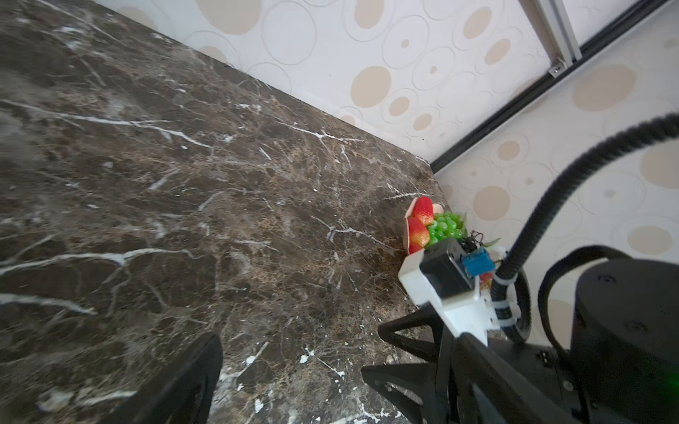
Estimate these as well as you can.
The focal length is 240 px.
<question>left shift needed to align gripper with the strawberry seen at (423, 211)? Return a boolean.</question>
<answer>False</answer>
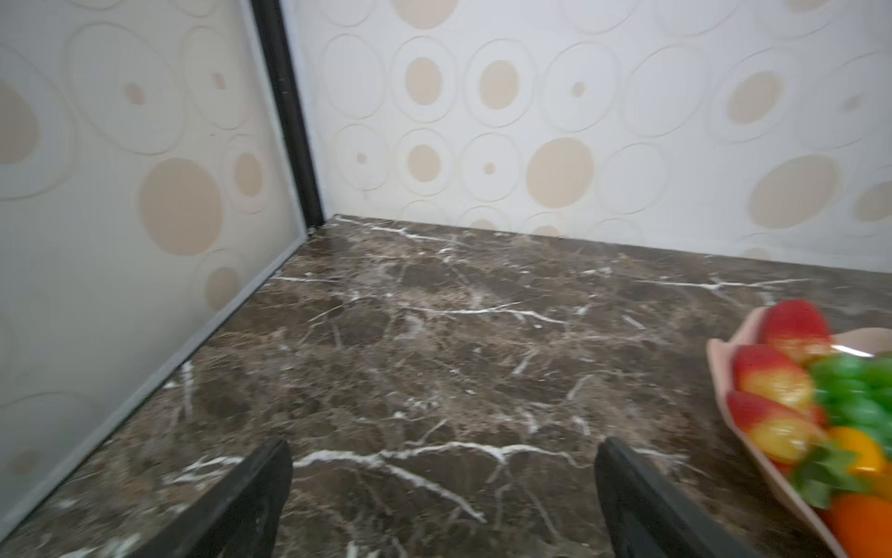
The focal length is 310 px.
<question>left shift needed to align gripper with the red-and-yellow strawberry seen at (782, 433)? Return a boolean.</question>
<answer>False</answer>
